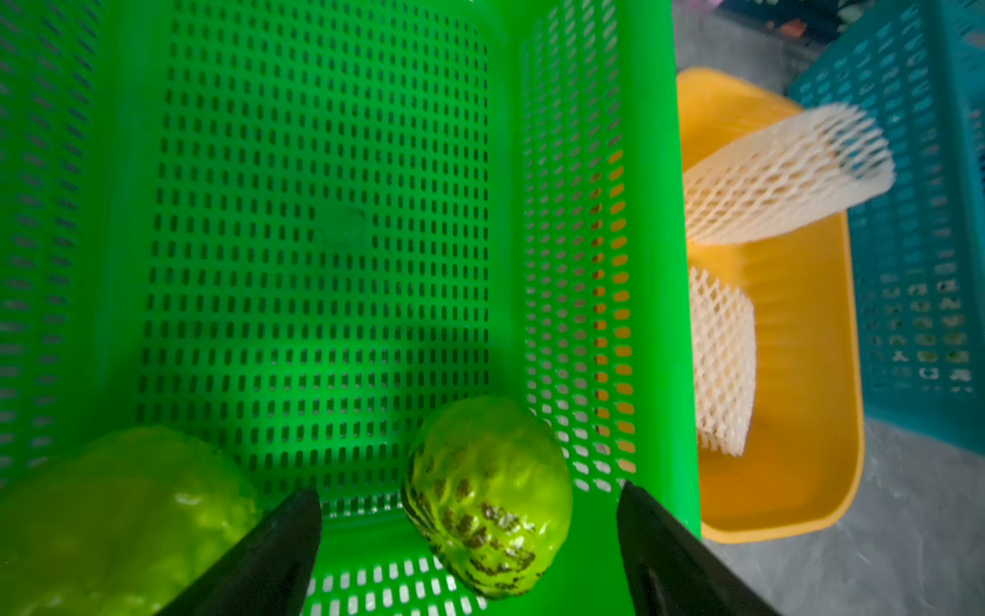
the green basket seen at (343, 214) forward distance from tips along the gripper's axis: 127 mm.
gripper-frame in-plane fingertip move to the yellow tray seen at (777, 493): Right by 188 mm, then down by 103 mm.
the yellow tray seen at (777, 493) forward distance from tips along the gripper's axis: 80 mm.
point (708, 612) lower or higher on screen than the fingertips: Lower.
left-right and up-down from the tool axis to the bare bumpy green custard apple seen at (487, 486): Right by 4 mm, then down by 21 mm.
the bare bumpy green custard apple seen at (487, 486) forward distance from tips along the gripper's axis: 22 mm.
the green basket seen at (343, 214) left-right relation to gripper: Left.
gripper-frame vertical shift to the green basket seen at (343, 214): Up by 47 mm.
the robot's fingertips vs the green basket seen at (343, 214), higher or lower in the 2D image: Lower.
